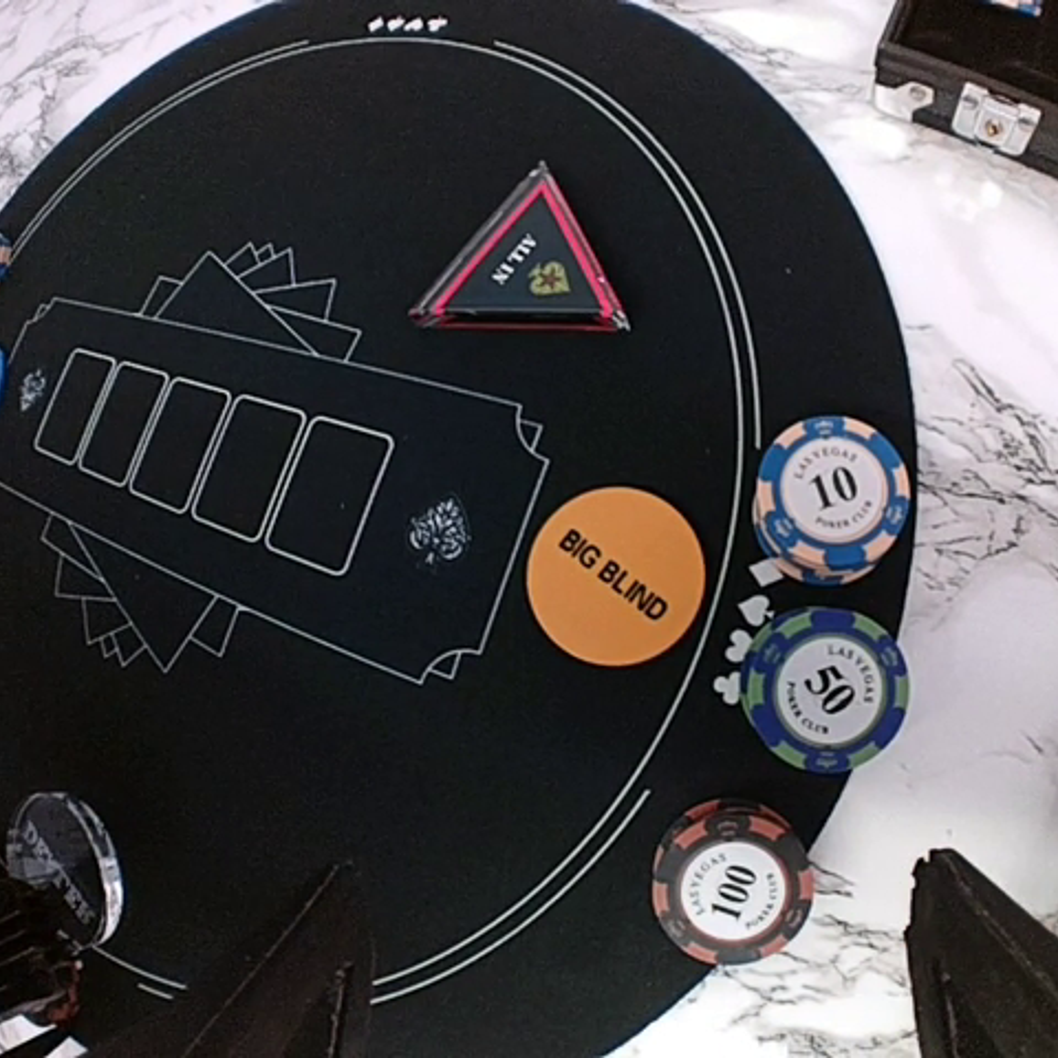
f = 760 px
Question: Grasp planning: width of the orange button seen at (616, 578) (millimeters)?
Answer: roughly 48 mm

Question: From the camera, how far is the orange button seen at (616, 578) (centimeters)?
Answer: 20.5 cm, roughly.

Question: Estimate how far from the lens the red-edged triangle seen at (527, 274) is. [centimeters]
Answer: About 22.8 cm from the camera.

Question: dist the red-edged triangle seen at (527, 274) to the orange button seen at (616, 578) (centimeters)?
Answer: approx 10.0 cm

